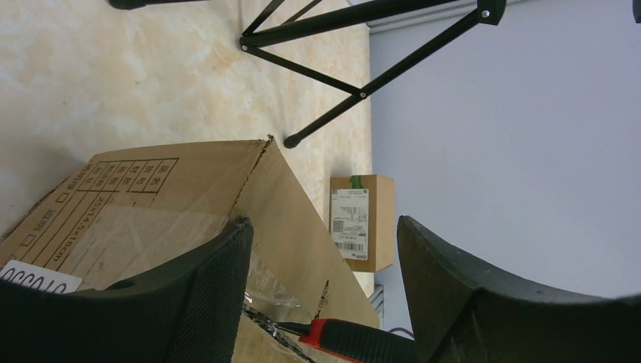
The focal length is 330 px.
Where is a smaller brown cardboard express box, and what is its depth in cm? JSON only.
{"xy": [361, 193], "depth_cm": 60.8}
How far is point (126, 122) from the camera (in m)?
0.282
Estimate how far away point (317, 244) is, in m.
0.210
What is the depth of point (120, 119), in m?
0.277
